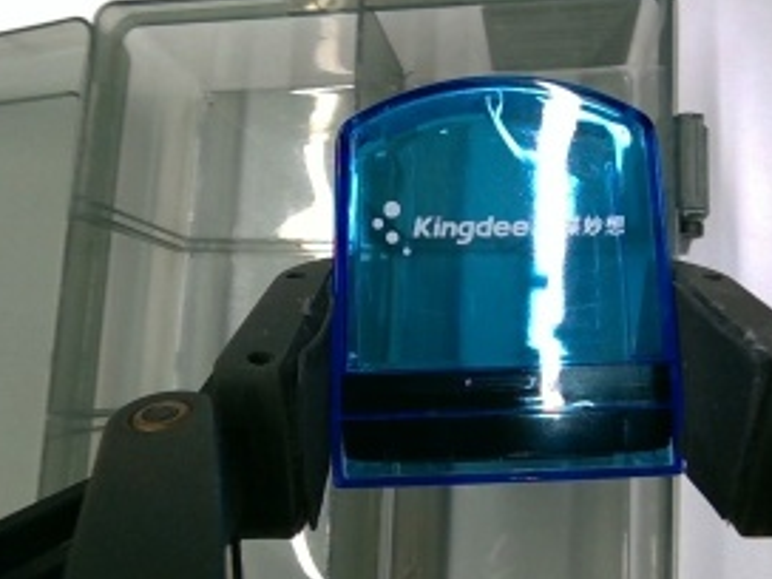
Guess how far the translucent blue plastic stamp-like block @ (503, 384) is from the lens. 82 mm.
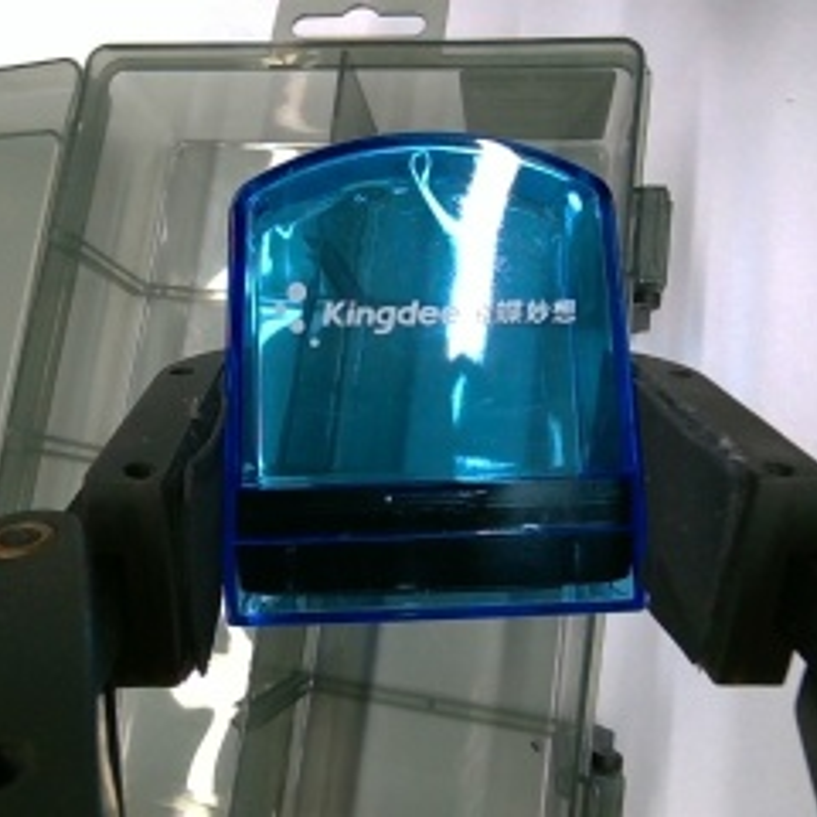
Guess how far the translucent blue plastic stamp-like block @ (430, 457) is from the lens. 83 mm.
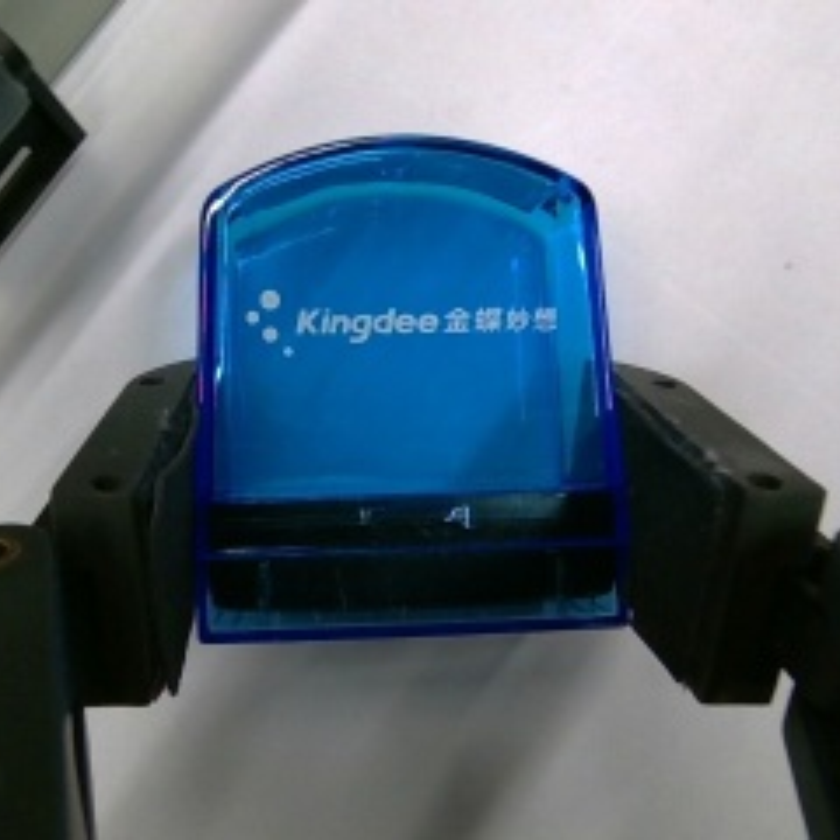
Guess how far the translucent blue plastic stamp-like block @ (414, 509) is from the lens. 81 mm.
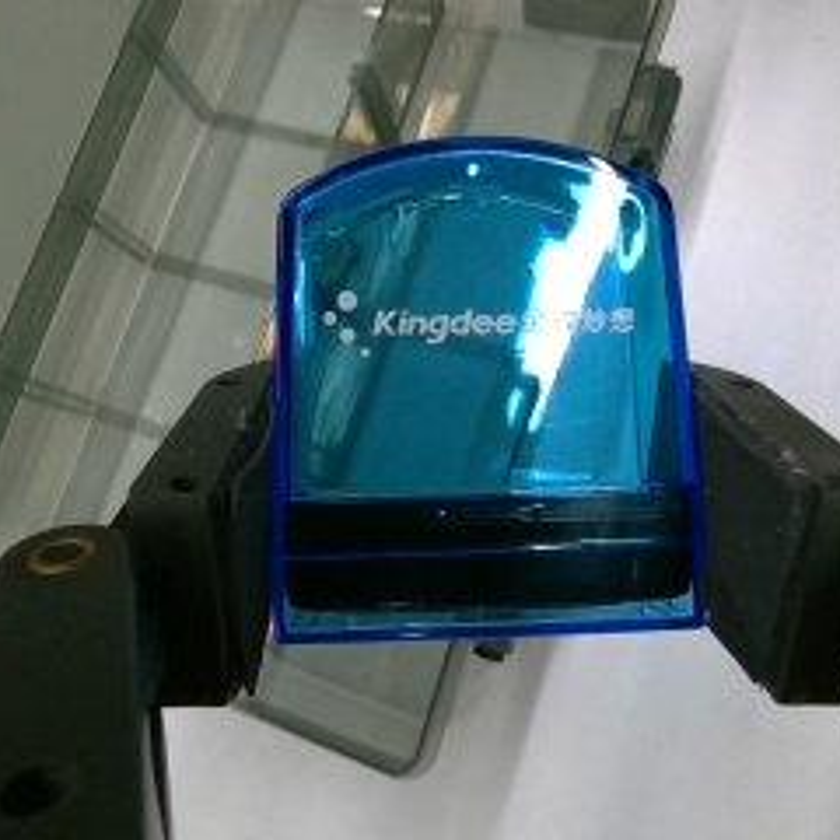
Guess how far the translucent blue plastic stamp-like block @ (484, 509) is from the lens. 81 mm.
